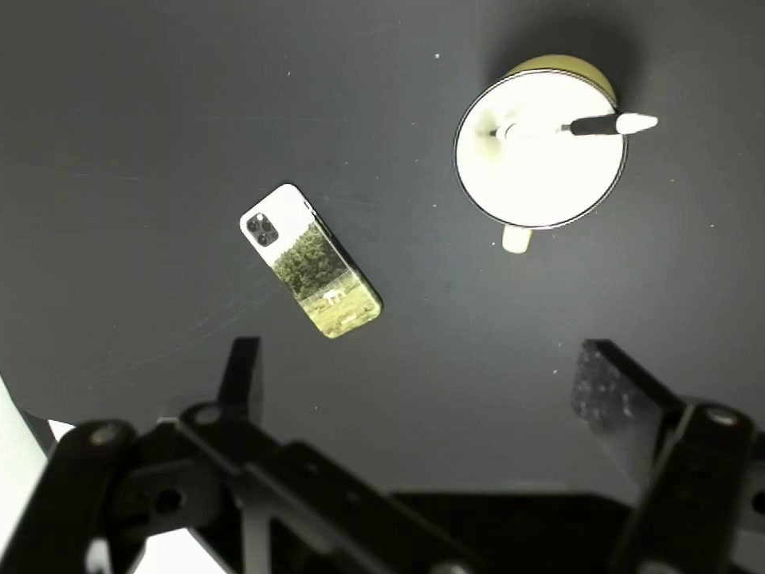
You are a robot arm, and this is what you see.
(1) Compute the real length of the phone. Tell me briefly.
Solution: Around 15.2 cm long.
